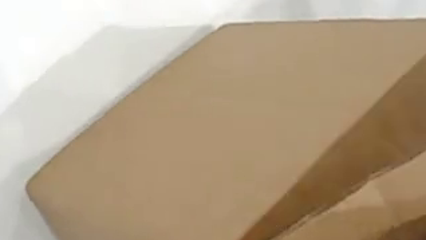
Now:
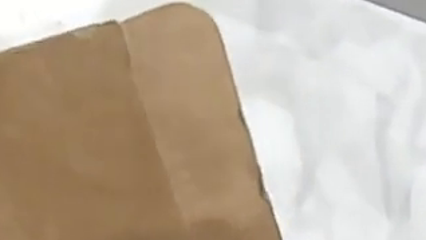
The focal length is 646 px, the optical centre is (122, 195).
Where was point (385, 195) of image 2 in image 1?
out of view
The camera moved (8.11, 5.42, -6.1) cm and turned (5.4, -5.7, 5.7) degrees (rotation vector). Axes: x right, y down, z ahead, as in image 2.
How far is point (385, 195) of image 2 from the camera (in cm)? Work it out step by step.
Match in image 1: out of view, so can't triangulate
Depth by eye ≈ 36.5 cm
